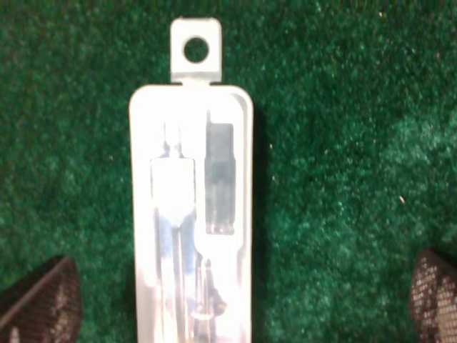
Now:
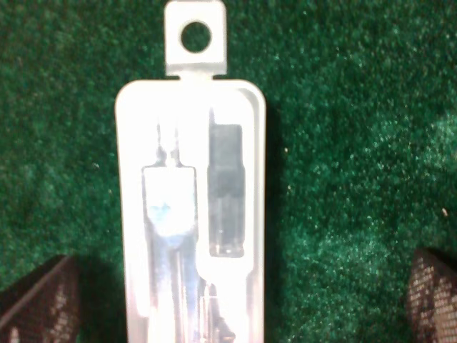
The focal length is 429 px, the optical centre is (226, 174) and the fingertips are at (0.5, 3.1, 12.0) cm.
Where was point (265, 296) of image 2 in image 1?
[252, 269]
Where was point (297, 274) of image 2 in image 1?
[280, 253]
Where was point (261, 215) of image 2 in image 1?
[249, 200]
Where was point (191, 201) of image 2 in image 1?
[191, 187]
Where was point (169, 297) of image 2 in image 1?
[171, 269]
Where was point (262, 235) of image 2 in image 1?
[250, 217]
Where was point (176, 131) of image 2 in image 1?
[179, 129]
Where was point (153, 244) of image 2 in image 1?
[159, 222]
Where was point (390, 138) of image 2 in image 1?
[358, 136]
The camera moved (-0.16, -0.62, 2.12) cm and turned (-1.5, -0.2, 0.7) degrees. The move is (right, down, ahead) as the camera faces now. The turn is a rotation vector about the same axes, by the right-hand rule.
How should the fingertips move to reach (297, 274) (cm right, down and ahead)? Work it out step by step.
Same point in image 1: (280, 253)
Lens distortion: small
With the camera's turn undone = (280, 253) rotated by (1.5, 0.2, -0.7) degrees = (282, 241)
Shift in y = 241 - 274 = -33 px
Pixels from centre = 241 - 174 = 67 px
Depth = (focal length * move down - pixels from centre * move ahead) / shift = (429 * (-0.62) - 67 * 2.12) / (-33) = (-265.98 - 142.04) / (-33) = -408.02 / (-33) = 12.4 cm
Right of the camera = (x - centre x) * depth / focal length = (297 - 226) * 12.4 / 429 = 2.1 cm
Down from the camera = (y - centre y) * depth / focal length = (274 - 174) * 12.4 / 429 = 2.9 cm
Offset = (right, down, depth) - fingertips = (2.1, 2.9, 12.4) - (0.5, 3.1, 12.0) = (1.6, -0.2, 0.4) cm
Would the fingertips close on that exact spot? yes
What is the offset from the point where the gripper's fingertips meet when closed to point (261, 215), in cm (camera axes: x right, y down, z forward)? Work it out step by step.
Same point in image 1: (249, 200)
Lens distortion: small
With the camera's turn undone = (249, 200) rotated by (1.5, 0.2, -0.7) degrees = (251, 188)
Shift in y = 188 - 215 = -27 px
Pixels from centre = 188 - 174 = 14 px
Depth = (focal length * move down - pixels from centre * move ahead) / shift = (429 * (-0.62) - 14 * 2.12) / (-27) = (-265.98 - 29.68) / (-27) = -295.66 / (-27) = 11.0 cm
Right of the camera = (x - centre x) * depth / focal length = (261 - 226) * 11.0 / 429 = 0.9 cm
Down from the camera = (y - centre y) * depth / focal length = (215 - 174) * 11.0 / 429 = 1.1 cm
Offset = (right, down, depth) - fingertips = (0.9, 1.1, 11.0) - (0.5, 3.1, 12.0) = (0.4, -2.0, -1.0) cm
Would the fingertips close on that exact spot? no
